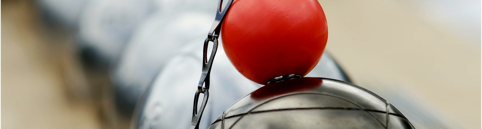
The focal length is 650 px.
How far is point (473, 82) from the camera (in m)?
0.319
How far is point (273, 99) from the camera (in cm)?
23.6
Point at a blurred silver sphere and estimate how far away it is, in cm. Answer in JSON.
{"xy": [154, 52], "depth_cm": 37.5}
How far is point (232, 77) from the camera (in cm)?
32.9
